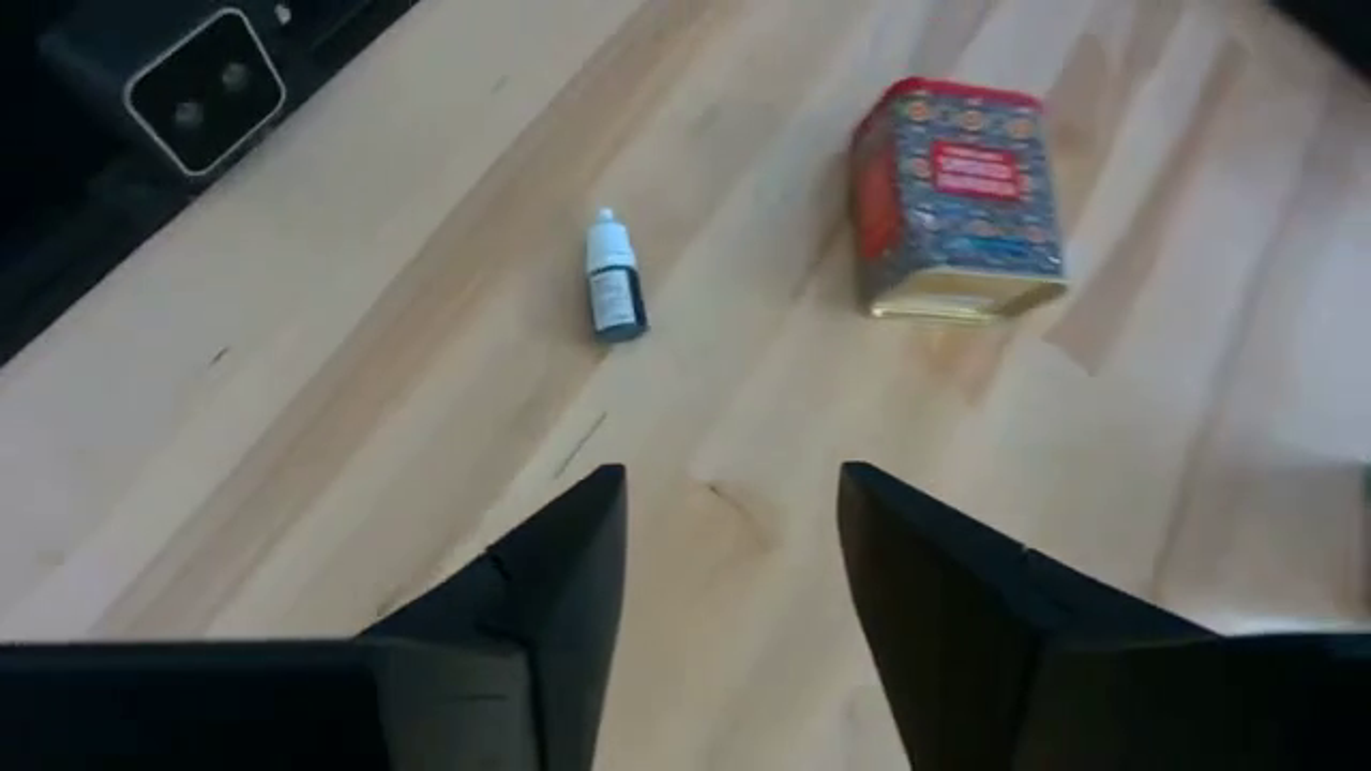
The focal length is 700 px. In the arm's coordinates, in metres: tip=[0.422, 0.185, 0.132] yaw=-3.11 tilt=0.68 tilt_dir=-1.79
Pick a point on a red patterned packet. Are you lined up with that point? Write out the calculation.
Red patterned packet: at (958, 195)
Going straight down, the gripper lands at: (633, 551)
Gap right in the picture ≈ 0.110 m
Gap up in the picture ≈ 0.125 m
Picture right, in the arm's axes = (cos(yaw), sin(yaw)) = (cos(-3.11), sin(-3.11)) = (-1.000, -0.032)
Picture up, in the arm's axes = (-sin(yaw), cos(yaw)) = (0.032, -1.000)
Move = gap right · picture right + gap up · picture up = 0.110 · (-1.000, -0.032) + 0.125 · (0.032, -1.000) = (-0.106, -0.129) m
Target = tip + move = (0.422, 0.185) + (-0.106, -0.129) = (0.316, 0.056) m
Length of the move = √((-0.106)² + (-0.129)²) = 0.167 m
Lined up (within 0.02 m)? 0.167 ≥ 0.02, so no
